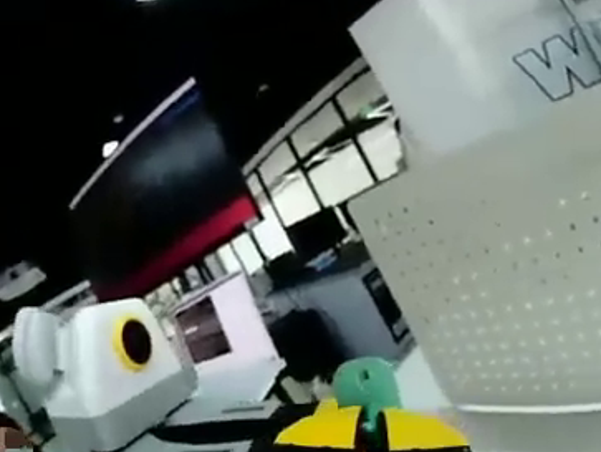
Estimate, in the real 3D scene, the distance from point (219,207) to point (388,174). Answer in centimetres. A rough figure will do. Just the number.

345

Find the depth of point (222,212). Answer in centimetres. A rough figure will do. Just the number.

70

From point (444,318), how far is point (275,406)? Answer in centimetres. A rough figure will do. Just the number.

34

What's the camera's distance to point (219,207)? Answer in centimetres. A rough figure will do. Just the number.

70

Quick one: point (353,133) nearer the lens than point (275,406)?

no

